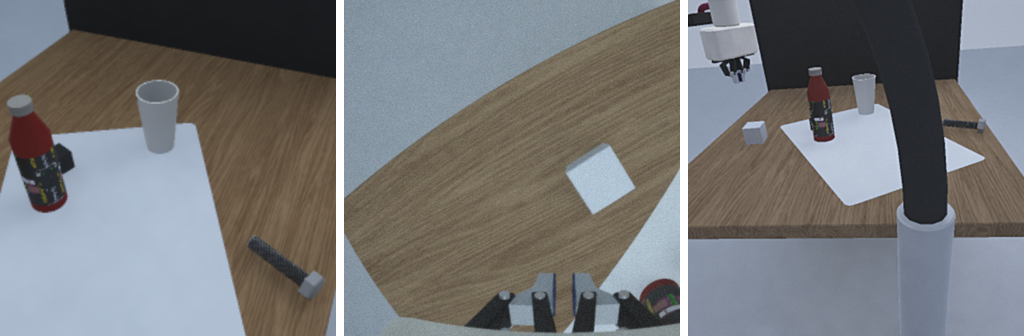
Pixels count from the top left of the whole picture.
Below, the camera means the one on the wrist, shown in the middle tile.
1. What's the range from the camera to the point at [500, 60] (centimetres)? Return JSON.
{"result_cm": 87.7}
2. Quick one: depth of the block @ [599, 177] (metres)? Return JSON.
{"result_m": 0.235}
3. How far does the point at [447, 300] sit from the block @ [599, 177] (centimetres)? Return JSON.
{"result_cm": 26.1}
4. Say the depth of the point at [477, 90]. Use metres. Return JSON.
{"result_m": 0.906}
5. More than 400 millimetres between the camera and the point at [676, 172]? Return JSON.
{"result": false}
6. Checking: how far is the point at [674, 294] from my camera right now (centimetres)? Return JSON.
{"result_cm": 24.2}
